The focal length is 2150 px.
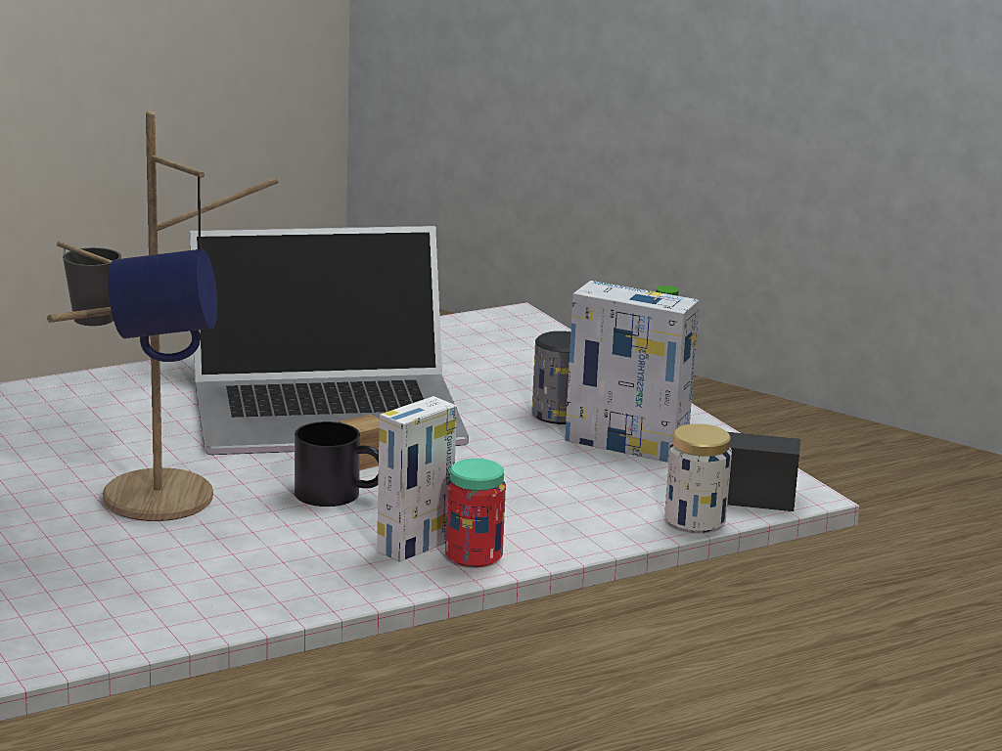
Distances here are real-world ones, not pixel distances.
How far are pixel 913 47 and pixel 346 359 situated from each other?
2.503 metres

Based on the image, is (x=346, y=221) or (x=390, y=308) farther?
(x=346, y=221)

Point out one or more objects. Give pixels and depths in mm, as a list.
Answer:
- block (763, 471): 2658 mm
- cup (89, 283): 2535 mm

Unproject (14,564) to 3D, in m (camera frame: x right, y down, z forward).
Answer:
(-0.554, 0.216, 2.453)

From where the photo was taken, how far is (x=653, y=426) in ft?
9.153

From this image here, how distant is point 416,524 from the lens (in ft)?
8.199

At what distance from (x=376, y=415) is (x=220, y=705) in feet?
4.258

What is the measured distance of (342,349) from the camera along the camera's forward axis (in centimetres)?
300.5

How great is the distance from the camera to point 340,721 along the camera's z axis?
3.959 meters

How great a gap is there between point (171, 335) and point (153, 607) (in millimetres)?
3312

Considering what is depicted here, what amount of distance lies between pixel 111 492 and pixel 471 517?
0.464 metres

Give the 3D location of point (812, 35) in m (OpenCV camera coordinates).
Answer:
(0.754, -0.822, 5.209)

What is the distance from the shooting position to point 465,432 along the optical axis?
9.297 feet

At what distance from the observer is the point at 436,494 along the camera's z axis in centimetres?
251.0

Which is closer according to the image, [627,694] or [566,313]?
[627,694]

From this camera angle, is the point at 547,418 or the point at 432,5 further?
the point at 432,5

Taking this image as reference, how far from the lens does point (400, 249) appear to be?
9.951 ft

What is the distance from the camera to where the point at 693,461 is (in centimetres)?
256.4
